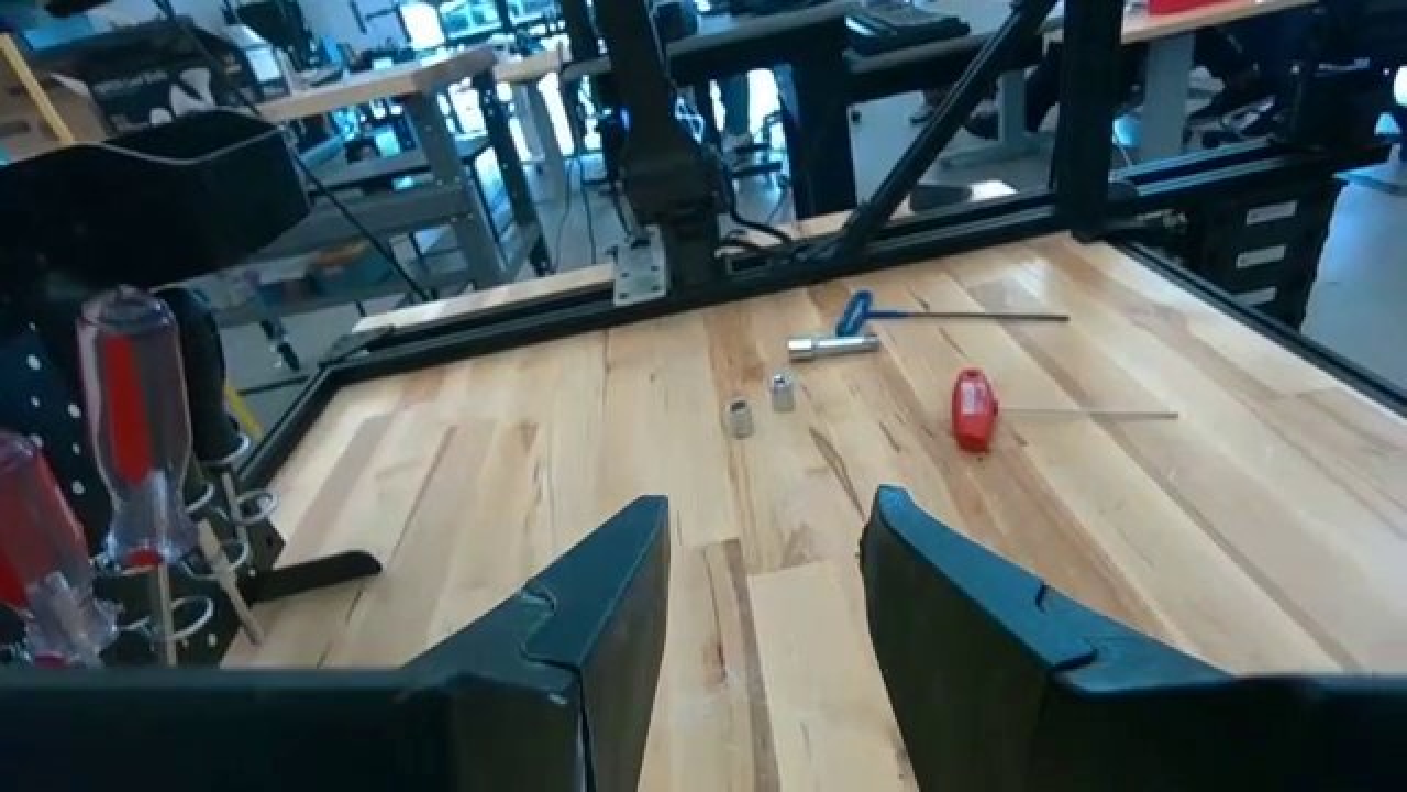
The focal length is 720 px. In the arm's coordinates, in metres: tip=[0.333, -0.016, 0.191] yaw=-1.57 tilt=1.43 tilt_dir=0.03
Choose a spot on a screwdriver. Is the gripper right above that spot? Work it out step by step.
Screwdriver: pixel (975, 394)
Spot straight below the gripper: below the image
Offset right in the image ≈ 0.122 m
Offset up in the image ≈ 0.306 m
Image right, in the arm's axes = (cos(yaw), sin(yaw)) = (cos(-1.57), sin(-1.57)) = (0.001, -1.000)
Image up, in the arm's axes = (-sin(yaw), cos(yaw)) = (1.000, 0.001)
Move = offset right × image right + offset up × image up = 0.122 × (0.001, -1.000) + 0.306 × (1.000, 0.001) = (0.306, -0.122) m
Goal = tip + move = (0.333, -0.016) + (0.306, -0.122) = (0.639, -0.138) m
Distance to move = √(0.306² + (-0.122)²) = 0.329 m
Lined up (within 0.02 m)? 0.329 ≥ 0.02, so no
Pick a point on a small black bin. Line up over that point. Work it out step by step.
Small black bin: pixel (143, 210)
Spot straight below the gripper: below the image
Offset right in the image ≈ -0.211 m
Offset up in the image ≈ 0.175 m
Image right, in the arm's axes = (cos(yaw), sin(yaw)) = (cos(-1.57), sin(-1.57)) = (0.001, -1.000)
Image up, in the arm's axes = (-sin(yaw), cos(yaw)) = (1.000, 0.001)
Move = offset right × image right + offset up × image up = -0.211 × (0.001, -1.000) + 0.175 × (1.000, 0.001) = (0.175, 0.211) m
Goal = tip + move = (0.333, -0.016) + (0.175, 0.211) = (0.508, 0.195) m
Distance to move = √(0.175² + 0.211²) = 0.274 m
Lined up already (within 0.02 m)? 0.274 ≥ 0.02, so no
